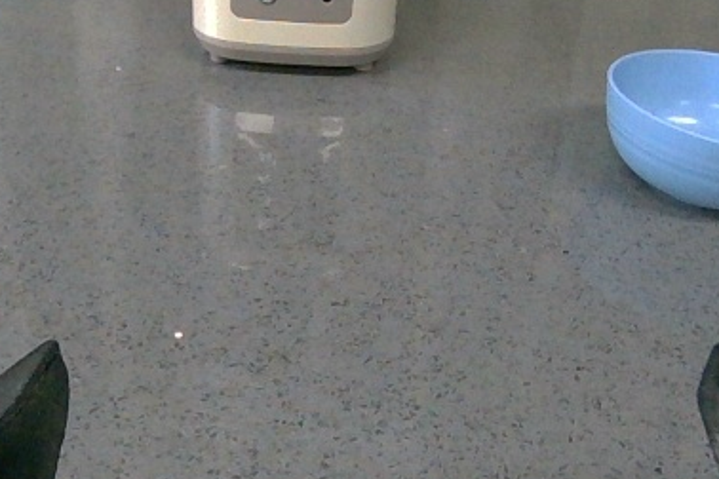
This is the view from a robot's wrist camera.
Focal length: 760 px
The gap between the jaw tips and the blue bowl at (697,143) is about 0.33 m.
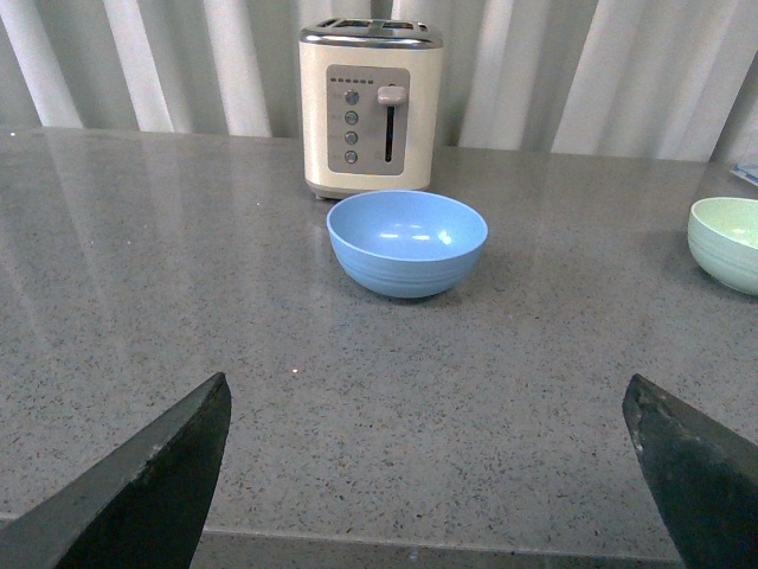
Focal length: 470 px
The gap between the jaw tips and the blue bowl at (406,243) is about 0.35 m.
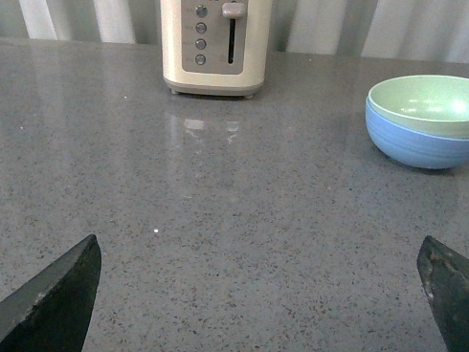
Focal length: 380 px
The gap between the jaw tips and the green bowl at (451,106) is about 0.45 m.
